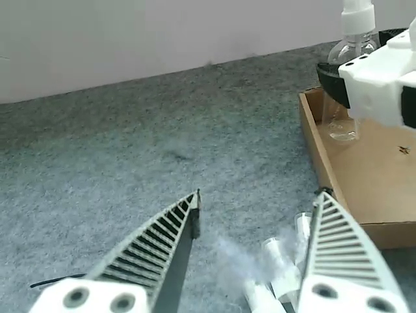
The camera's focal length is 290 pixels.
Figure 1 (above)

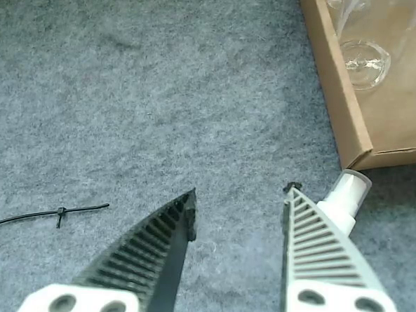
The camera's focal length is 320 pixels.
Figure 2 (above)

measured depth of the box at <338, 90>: 0.176 m
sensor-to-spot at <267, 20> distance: 0.234 m
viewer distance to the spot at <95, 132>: 0.232 m
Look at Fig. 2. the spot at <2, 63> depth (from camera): 0.265 m
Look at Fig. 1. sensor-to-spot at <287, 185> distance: 0.272 m
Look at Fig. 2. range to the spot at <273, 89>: 0.218 m
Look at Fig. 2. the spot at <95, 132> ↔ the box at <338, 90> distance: 0.165 m
